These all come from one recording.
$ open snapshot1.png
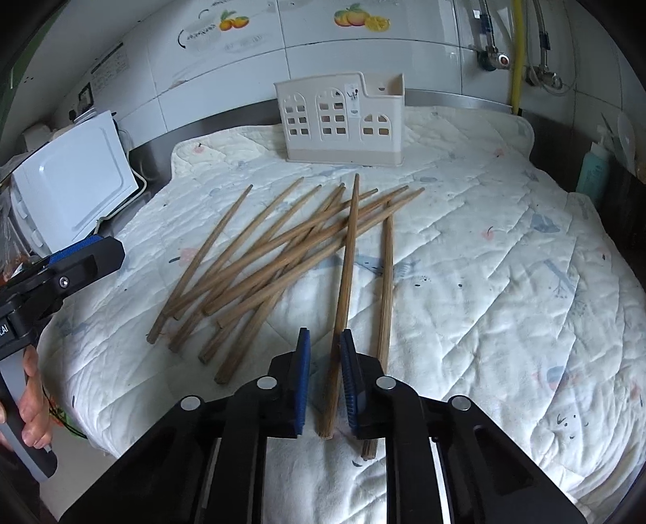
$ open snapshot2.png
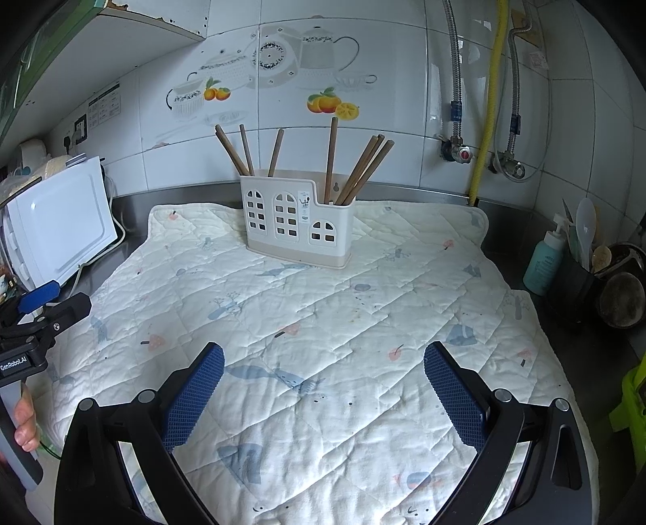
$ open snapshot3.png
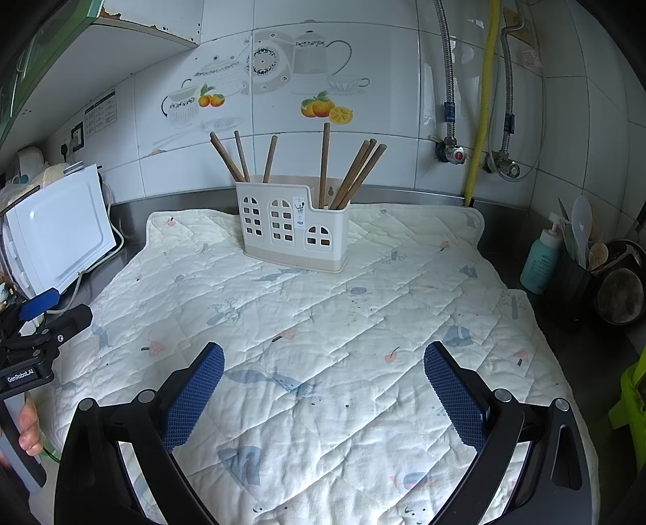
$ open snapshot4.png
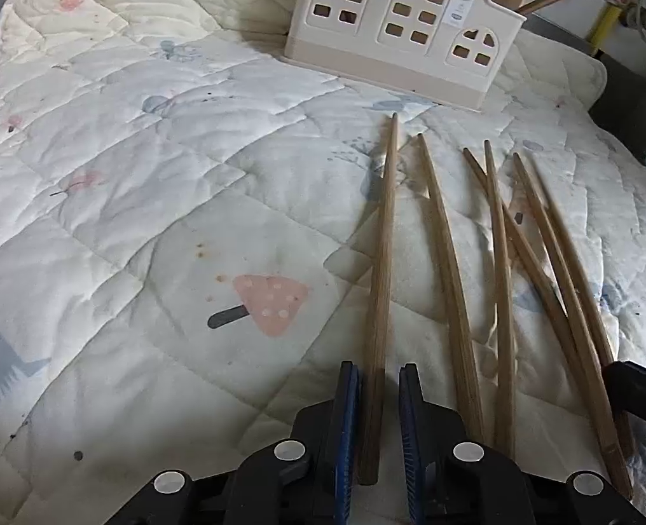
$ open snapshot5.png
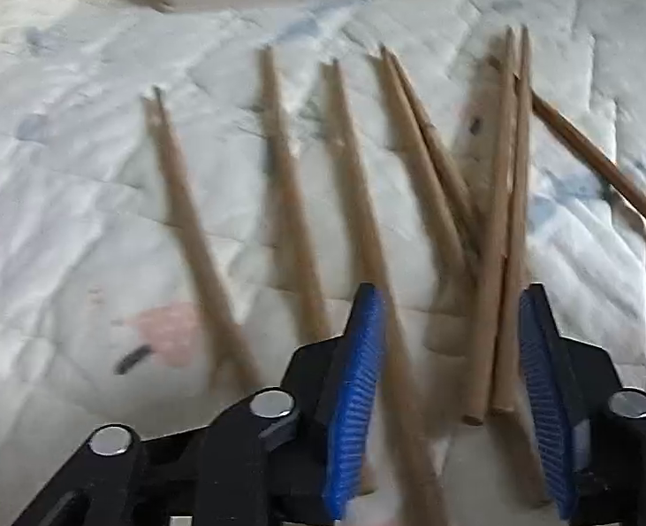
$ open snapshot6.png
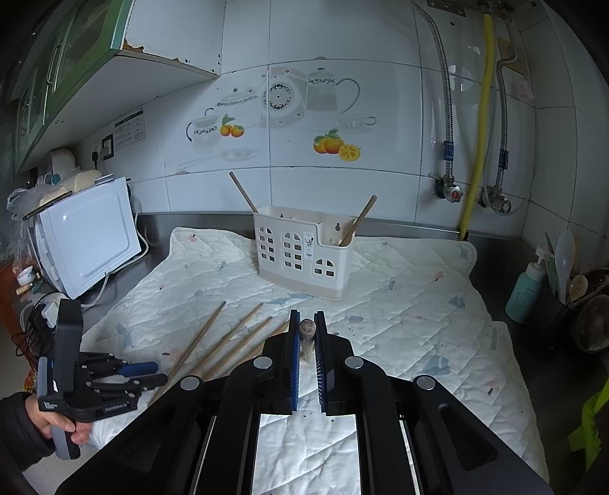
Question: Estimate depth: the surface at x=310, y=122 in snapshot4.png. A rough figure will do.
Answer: 23 centimetres

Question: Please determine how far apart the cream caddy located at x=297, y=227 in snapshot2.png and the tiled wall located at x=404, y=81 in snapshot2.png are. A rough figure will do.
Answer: 35 centimetres

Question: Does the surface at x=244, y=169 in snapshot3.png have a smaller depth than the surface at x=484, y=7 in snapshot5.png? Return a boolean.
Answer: false

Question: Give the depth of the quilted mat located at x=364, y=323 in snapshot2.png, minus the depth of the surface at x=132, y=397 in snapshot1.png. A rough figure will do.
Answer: 18 centimetres

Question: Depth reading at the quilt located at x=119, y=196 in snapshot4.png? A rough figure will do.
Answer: 16 centimetres

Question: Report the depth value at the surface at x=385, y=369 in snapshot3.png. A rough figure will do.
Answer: 25 centimetres

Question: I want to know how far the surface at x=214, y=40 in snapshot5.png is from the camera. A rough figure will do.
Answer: 31 centimetres

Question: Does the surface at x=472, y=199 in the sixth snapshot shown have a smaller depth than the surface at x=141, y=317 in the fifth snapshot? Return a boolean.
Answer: false

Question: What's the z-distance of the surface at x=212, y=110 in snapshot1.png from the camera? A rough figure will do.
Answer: 42 centimetres

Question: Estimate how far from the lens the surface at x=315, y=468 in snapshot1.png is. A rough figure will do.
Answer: 9 centimetres

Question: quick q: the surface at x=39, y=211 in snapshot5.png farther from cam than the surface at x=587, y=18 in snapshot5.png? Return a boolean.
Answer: false

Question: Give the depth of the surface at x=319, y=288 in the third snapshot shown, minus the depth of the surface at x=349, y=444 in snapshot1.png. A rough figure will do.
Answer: 27 centimetres

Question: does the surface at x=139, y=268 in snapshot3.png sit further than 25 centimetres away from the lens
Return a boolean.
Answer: true

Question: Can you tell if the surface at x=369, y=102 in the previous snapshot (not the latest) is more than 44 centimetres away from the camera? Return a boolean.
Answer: false

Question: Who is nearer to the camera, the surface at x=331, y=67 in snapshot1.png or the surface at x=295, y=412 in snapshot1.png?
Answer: the surface at x=295, y=412 in snapshot1.png

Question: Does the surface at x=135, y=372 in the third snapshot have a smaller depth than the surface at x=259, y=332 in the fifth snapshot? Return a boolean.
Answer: false

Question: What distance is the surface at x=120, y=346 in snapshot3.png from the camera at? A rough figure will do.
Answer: 25 centimetres

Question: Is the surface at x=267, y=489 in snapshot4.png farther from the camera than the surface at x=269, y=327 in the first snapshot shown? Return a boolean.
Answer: false

